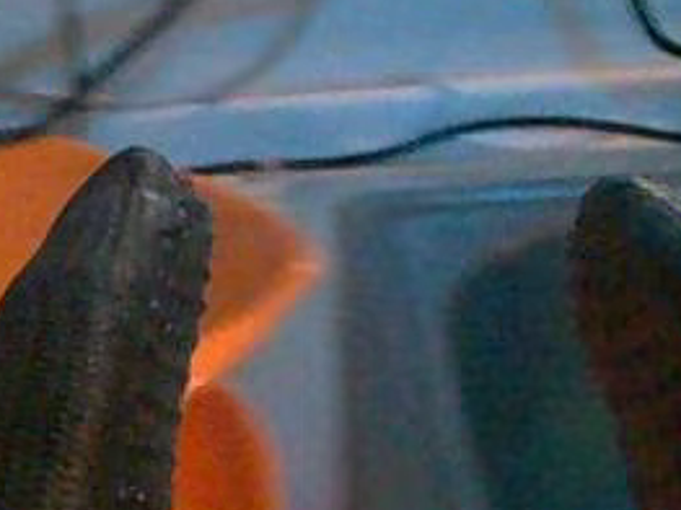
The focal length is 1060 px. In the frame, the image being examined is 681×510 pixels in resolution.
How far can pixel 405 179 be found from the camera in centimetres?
49.0

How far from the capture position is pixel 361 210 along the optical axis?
0.453 m

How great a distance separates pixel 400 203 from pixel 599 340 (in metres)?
0.359

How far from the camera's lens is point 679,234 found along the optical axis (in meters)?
0.086

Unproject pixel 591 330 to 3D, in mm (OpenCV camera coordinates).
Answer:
(24, 7, 104)

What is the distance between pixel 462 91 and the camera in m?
0.523

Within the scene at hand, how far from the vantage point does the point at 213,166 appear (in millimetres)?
511

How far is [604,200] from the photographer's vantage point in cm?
10.0

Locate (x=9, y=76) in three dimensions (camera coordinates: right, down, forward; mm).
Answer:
(-162, -87, 500)

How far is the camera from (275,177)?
50.3 centimetres

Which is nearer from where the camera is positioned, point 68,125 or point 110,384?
point 110,384

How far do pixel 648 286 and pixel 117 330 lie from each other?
44mm

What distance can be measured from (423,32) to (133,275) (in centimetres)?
45.1

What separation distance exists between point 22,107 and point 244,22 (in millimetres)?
118

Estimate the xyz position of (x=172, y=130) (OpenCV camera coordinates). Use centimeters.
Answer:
(-8.3, -6.2, 51.6)

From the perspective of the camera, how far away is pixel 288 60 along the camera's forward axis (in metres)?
0.516

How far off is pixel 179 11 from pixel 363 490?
303 millimetres

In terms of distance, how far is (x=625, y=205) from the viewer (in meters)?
0.096

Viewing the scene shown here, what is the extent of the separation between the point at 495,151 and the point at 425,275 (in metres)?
0.135
